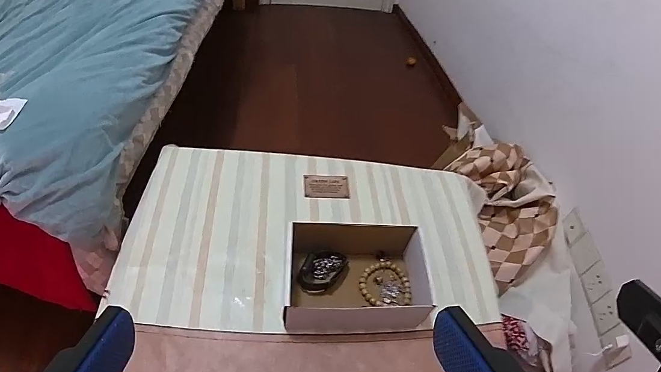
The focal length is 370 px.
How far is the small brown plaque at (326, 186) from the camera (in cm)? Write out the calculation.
Actual span ≈ 7.4 cm
Edges: (304, 186), (348, 187)
Span in pixels = √((348 − 304)² + (187 − 186)²) = 44 px
Distance from the camera = focal length × actual span / span in pixels = 370 × 7.4 / 44 = 62.2 cm
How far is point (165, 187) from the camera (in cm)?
60.0
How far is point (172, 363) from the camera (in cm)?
41.4
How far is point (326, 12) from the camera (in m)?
2.243
